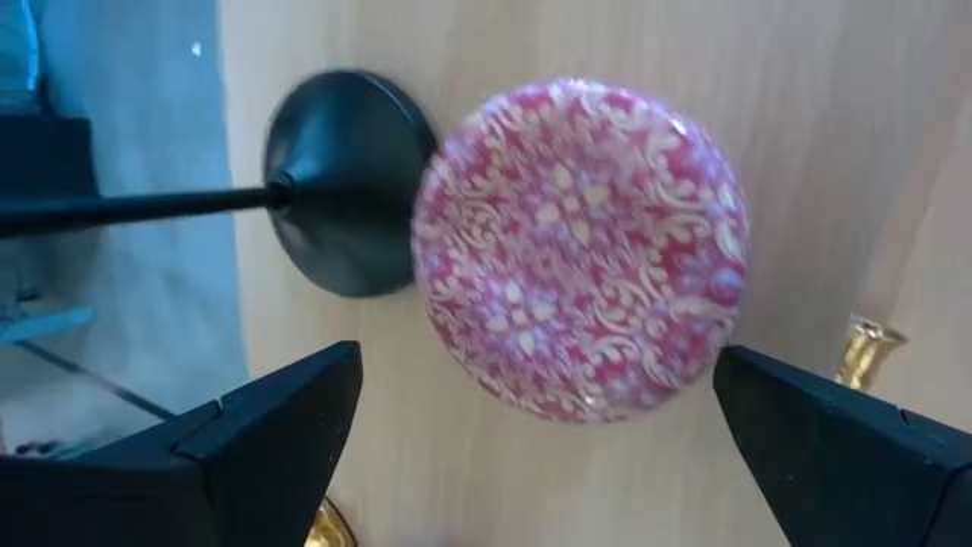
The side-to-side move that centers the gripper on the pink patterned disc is 0.005 meters right.
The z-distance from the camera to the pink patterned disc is 0.082 meters.
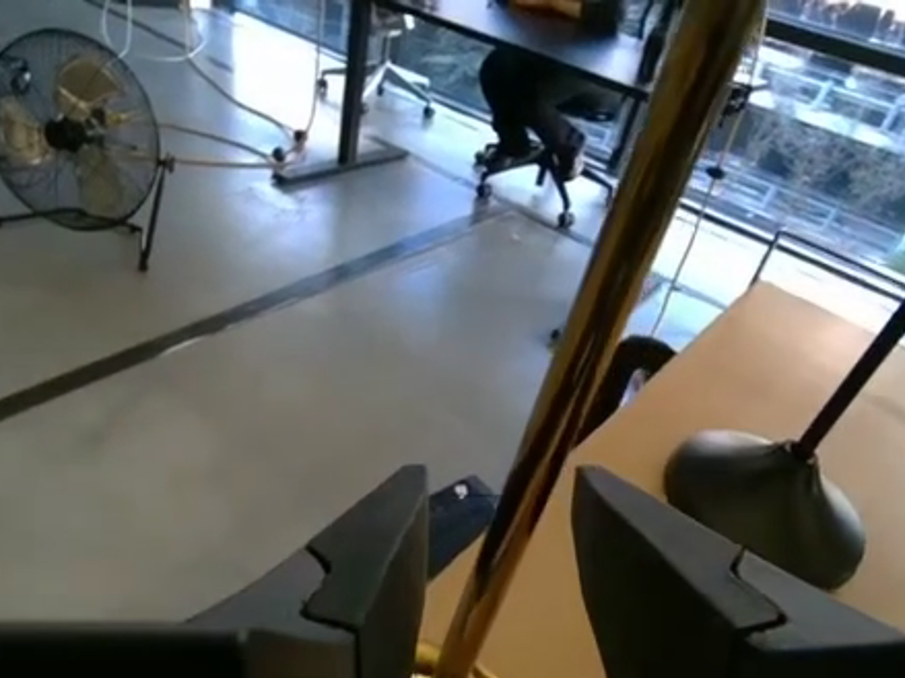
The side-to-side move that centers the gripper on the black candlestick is 0.093 meters right.
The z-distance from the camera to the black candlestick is 0.220 meters.
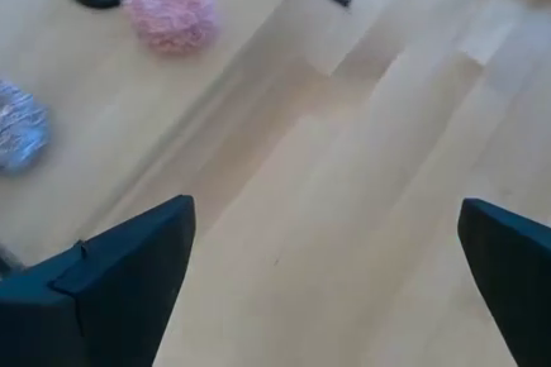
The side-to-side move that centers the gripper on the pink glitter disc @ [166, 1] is 0.094 meters left.
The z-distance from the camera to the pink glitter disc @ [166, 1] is 0.281 meters.
